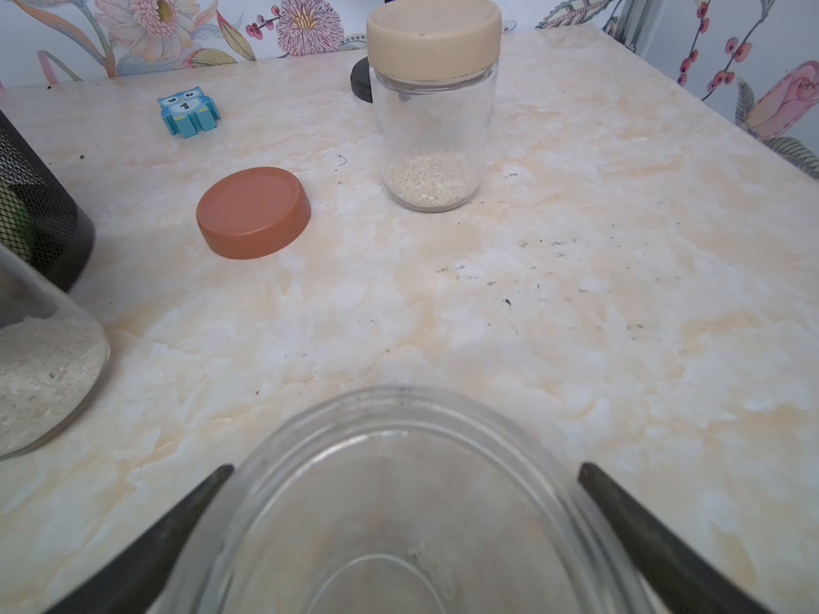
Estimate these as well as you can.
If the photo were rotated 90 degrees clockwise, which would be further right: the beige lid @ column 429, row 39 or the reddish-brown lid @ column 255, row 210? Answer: The beige lid.
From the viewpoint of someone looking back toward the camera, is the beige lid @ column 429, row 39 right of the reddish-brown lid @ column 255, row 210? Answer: No.
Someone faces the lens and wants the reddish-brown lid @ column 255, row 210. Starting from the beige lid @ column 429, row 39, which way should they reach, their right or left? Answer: Right.
